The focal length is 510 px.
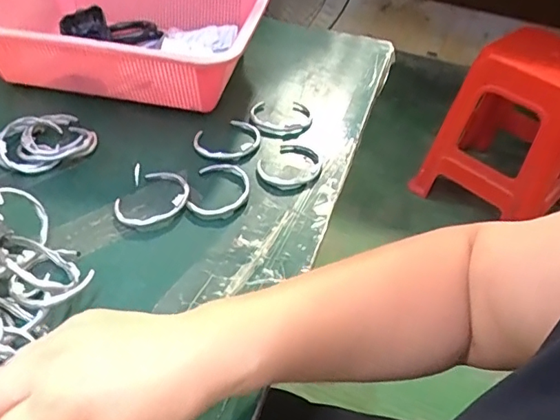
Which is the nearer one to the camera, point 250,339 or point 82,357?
point 82,357

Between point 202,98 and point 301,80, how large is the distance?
13.8 centimetres

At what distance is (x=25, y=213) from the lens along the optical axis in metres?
0.397

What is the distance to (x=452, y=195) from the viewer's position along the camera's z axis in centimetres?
152.3

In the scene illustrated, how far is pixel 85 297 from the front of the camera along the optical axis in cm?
37.2

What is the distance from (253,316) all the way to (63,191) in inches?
9.83

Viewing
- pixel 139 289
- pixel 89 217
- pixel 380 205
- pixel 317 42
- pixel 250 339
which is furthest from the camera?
pixel 380 205

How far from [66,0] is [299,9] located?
30.68 inches

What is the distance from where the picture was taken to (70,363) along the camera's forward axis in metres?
0.232

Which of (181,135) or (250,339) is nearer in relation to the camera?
(250,339)

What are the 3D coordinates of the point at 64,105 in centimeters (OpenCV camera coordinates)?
(-22.3, -10.9, 52.4)

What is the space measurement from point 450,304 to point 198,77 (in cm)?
31.4

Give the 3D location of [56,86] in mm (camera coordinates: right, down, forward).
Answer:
(-234, -129, 529)

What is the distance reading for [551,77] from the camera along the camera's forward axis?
3.830 feet

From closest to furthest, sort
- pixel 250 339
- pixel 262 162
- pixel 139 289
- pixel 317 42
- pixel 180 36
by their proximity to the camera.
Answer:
pixel 250 339, pixel 139 289, pixel 262 162, pixel 180 36, pixel 317 42

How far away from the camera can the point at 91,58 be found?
48.9 cm

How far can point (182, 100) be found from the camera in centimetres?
51.9

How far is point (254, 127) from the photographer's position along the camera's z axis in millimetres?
521

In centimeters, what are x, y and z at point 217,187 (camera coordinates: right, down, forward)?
(-5.7, -2.0, 45.9)

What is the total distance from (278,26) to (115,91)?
272mm

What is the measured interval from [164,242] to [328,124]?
21.6 centimetres

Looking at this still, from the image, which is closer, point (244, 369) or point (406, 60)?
point (244, 369)

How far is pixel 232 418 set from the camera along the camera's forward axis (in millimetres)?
313
